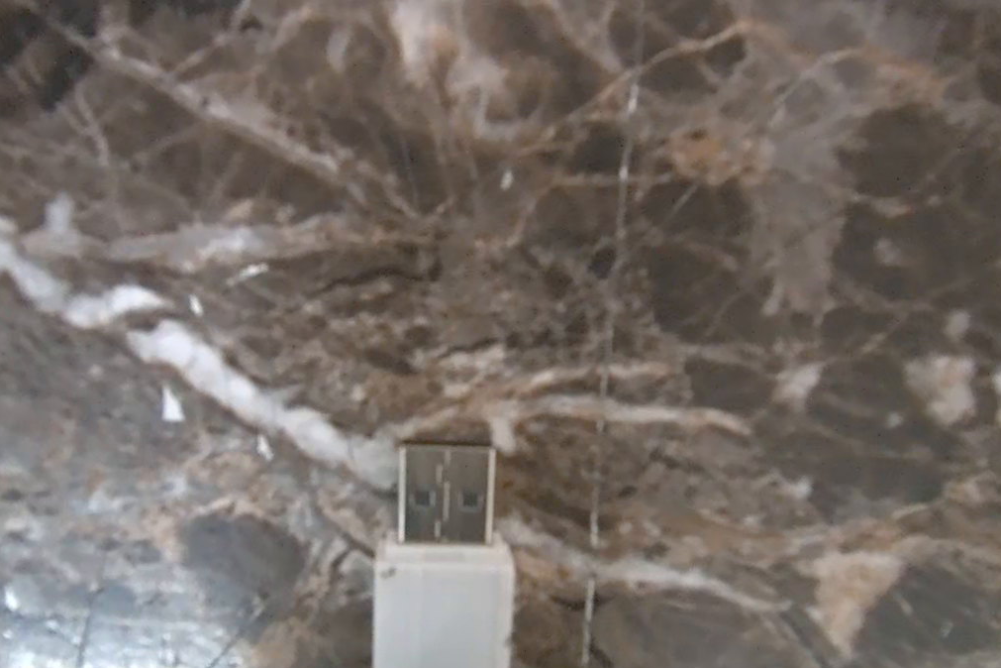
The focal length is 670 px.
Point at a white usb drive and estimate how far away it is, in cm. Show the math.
Pixel: (445, 567)
Edge pixels: (373, 646), (510, 649)
Size in the image = √((510 − 373)² + (649 − 646)²) = 137 px
Real size ≈ 1.8 cm
Depth = focal length × real size ÷ size in the image = 670 × 1.8 ÷ 137 = 8.8 cm
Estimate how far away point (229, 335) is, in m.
0.085
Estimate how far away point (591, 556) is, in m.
0.092
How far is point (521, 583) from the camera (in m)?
0.092
